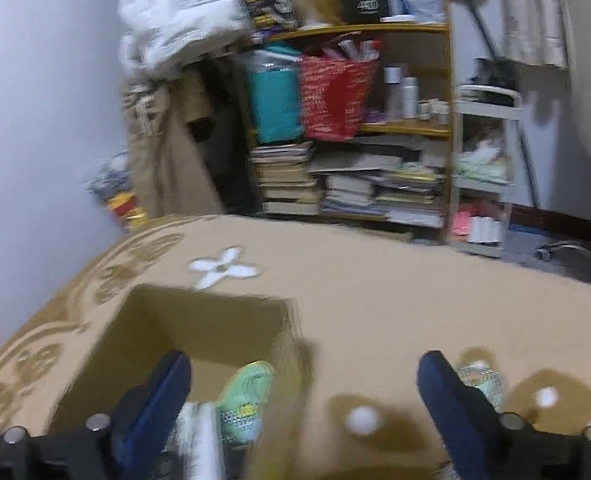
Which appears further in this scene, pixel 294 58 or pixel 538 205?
pixel 538 205

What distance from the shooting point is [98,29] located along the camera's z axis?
0.978 m

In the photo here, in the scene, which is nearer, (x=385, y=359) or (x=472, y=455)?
(x=472, y=455)

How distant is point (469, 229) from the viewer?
0.998 metres

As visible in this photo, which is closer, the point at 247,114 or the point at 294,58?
the point at 294,58

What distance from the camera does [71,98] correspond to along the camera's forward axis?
0.977 metres

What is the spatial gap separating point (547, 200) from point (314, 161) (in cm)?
95.6

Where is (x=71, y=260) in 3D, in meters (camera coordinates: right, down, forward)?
(-0.903, 0.064, 1.100)

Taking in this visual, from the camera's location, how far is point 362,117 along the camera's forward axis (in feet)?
3.228

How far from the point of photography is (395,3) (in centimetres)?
74.6

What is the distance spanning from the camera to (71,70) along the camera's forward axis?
3.088ft

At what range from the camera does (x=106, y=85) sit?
3.587ft

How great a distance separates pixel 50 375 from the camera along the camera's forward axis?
1.026 feet

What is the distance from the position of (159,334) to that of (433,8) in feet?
3.247

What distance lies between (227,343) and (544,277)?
403 millimetres

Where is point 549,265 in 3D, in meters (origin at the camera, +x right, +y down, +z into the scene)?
(0.895, 0.071, 0.898)

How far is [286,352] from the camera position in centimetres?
20.3

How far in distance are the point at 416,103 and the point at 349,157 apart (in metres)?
0.302

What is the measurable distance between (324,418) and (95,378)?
7.61 inches

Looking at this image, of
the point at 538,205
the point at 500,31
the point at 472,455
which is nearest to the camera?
the point at 472,455

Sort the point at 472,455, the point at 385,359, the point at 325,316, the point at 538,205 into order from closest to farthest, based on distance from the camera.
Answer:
the point at 472,455, the point at 385,359, the point at 325,316, the point at 538,205

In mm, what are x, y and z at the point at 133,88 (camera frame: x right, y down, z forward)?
(-553, -528, 942)

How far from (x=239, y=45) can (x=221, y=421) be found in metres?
1.038
